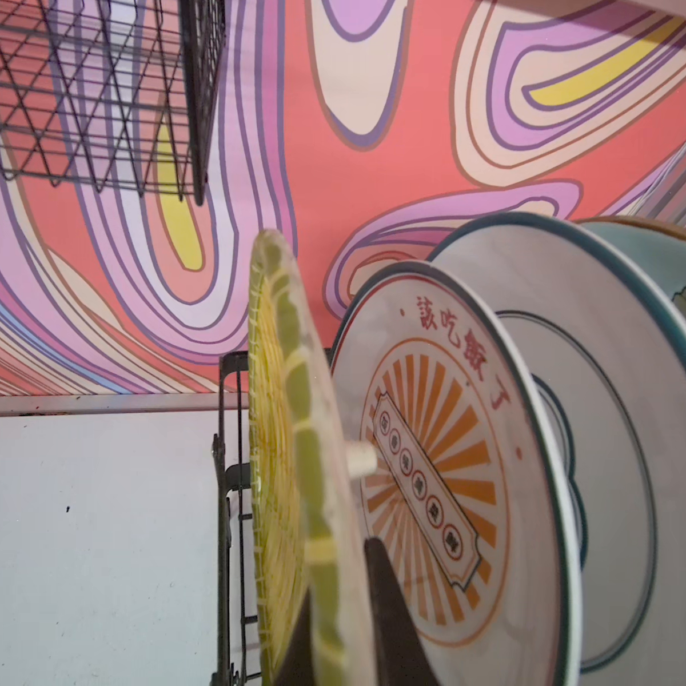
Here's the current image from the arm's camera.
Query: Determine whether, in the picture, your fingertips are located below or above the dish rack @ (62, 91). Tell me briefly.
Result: The fingertips appear below the dish rack @ (62, 91) in the picture.
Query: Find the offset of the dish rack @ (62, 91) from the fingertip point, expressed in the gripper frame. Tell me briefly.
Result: About 20.9cm left, 11.5cm up and 25.1cm forward.
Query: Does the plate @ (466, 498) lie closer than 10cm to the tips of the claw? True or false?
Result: true
